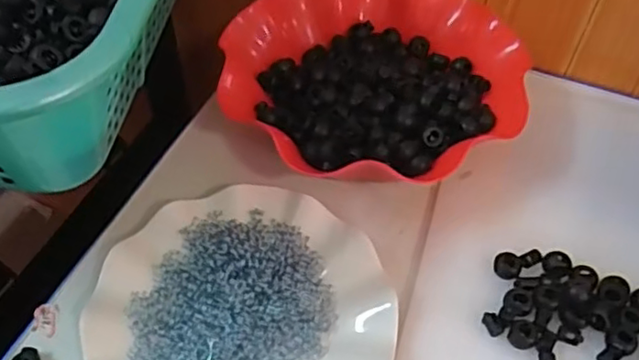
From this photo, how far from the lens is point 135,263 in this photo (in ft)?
1.317

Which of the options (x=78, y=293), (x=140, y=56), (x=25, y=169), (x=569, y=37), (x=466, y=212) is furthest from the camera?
(x=569, y=37)

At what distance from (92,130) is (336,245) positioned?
0.582ft

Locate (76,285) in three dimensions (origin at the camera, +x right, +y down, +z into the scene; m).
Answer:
(-0.161, 0.070, 0.408)

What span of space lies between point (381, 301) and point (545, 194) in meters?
0.156

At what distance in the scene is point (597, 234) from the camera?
1.432 ft

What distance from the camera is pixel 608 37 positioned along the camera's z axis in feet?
1.699

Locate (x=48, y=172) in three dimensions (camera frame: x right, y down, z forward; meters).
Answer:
(-0.140, -0.004, 0.317)

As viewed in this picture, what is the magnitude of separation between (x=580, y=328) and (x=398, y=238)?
0.421 ft

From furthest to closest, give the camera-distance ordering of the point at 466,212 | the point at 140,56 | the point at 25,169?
the point at 466,212 → the point at 140,56 → the point at 25,169

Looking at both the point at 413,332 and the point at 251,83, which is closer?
the point at 413,332

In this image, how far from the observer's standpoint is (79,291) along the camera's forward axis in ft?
1.331

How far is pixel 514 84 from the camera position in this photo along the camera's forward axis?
0.456m

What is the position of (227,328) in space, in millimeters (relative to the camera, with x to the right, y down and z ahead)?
(-55, 90, 374)

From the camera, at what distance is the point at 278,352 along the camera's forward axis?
0.374m

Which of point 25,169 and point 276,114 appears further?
point 276,114

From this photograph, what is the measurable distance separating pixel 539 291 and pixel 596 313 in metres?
0.035

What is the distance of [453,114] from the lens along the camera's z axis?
1.513 feet

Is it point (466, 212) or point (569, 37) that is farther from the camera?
point (569, 37)

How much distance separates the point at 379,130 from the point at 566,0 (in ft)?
0.682

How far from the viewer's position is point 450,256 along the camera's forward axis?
0.423 metres

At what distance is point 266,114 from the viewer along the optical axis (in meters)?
0.463

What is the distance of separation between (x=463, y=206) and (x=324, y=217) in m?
0.104
